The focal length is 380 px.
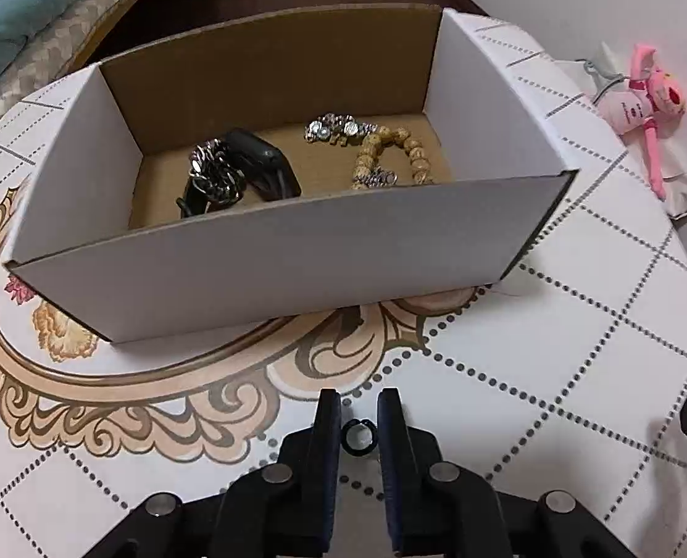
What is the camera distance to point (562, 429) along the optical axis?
4.91 inches

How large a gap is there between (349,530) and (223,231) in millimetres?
106

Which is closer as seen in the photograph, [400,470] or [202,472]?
[400,470]

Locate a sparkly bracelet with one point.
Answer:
[337, 128]

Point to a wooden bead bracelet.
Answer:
(402, 150)

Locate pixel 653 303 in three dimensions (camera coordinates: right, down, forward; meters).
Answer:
(0.162, 0.010, 0.149)

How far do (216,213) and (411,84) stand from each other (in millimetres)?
151

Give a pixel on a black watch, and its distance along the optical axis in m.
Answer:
(260, 162), 0.143 m

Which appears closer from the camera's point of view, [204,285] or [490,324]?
[204,285]

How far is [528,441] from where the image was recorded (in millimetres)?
124

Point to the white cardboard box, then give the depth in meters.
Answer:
(291, 258), 0.110 meters

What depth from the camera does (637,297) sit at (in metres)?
0.151

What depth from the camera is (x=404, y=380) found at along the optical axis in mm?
137

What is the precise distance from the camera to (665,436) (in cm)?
11.8

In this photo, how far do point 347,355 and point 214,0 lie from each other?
1.850 metres

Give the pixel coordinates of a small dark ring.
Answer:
(357,446)

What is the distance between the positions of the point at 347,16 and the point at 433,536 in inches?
7.67

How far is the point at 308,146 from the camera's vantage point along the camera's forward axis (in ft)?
0.627

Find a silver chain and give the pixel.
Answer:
(209, 171)

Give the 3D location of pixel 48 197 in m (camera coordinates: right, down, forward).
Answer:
(-0.105, -0.030, 0.102)

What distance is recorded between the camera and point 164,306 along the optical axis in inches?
4.81

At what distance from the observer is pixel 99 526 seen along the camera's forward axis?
0.106m

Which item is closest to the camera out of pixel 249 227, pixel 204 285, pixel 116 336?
pixel 249 227
